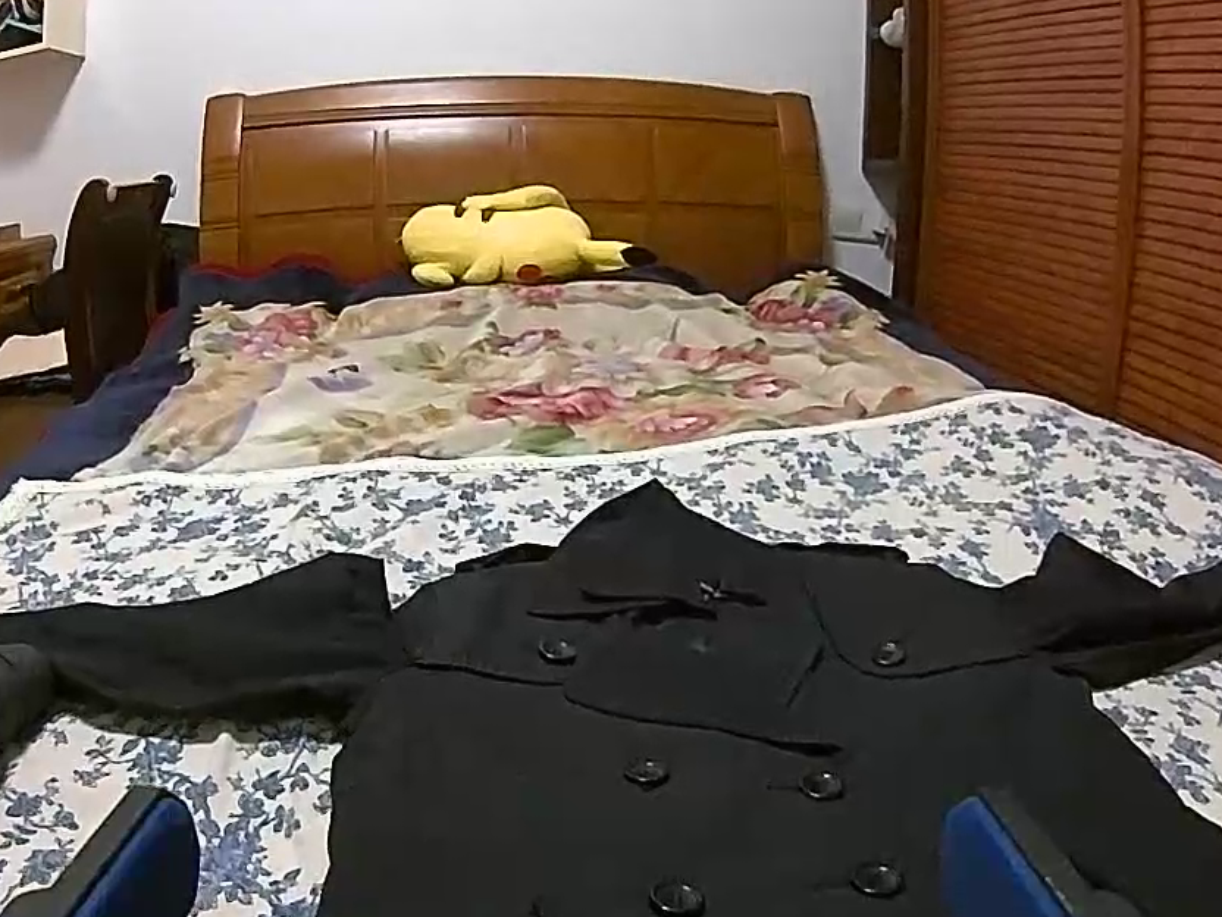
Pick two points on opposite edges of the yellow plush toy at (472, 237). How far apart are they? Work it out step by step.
True span: about 37.6 cm
Opposite edges: (400, 242), (592, 231)
Apparent span = sqrt((592 - 400)^2 + (242 - 231)^2) = 192 px
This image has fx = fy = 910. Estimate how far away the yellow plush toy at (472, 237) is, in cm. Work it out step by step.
Depth = focal length * true span / apparent span = 910 * 37.6 / 192 = 178.2 cm
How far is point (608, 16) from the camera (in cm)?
176.6
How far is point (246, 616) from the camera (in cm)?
54.3
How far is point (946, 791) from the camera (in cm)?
42.3
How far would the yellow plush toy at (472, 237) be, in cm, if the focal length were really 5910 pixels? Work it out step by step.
Depth = focal length * true span / apparent span = 5910 * 37.6 / 192 = 1157.4 cm
